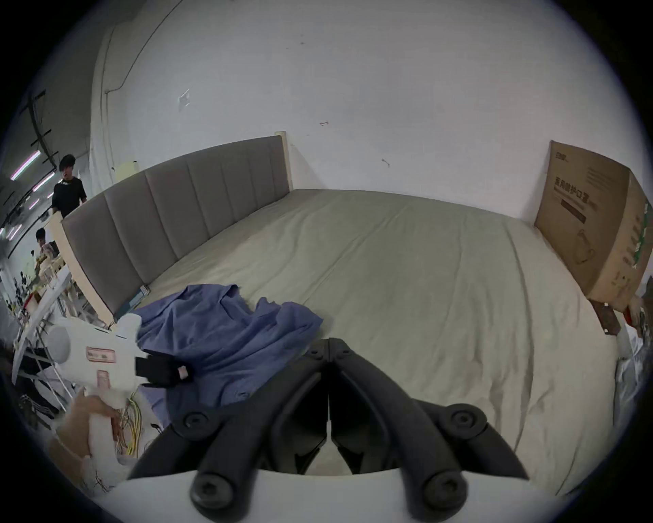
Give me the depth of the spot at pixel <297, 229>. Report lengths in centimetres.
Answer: That's 65.4 centimetres.
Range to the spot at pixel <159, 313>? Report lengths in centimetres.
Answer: About 36.0 centimetres from the camera.
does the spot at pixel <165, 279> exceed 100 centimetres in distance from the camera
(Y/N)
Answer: N.
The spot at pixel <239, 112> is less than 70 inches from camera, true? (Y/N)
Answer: Y.
